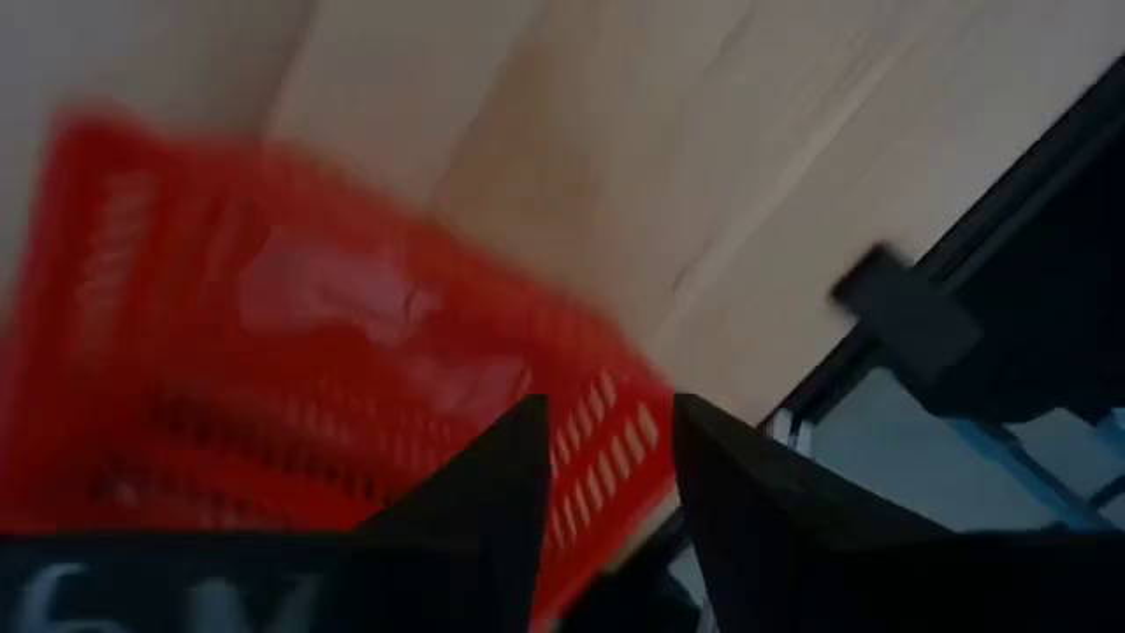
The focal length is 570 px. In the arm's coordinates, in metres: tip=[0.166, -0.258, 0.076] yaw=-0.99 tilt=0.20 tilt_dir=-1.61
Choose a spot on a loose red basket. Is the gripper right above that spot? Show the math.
Loose red basket: at (301, 387)
Spot straight below the gripper: (551, 256)
Error right in the image ≈ -0.090 m
Error up in the image ≈ -0.045 m
Image right, in the arm's axes = (cos(yaw), sin(yaw)) = (cos(-0.99), sin(-0.99)) = (0.549, -0.836)
Image up, in the arm's axes = (-sin(yaw), cos(yaw)) = (0.836, 0.549)
Move = error right × image right + error up × image up = -0.090 × (0.549, -0.836) + (-0.045) × (0.836, 0.549) = (-0.087, 0.051) m
New position = tip + move = (0.166, -0.258) + (-0.087, 0.051) = (0.079, -0.207) m
Distance to move = √((-0.087)² + 0.051²) = 0.101 m
Lined up (within 0.02 m)? 0.101 ≥ 0.02, so no
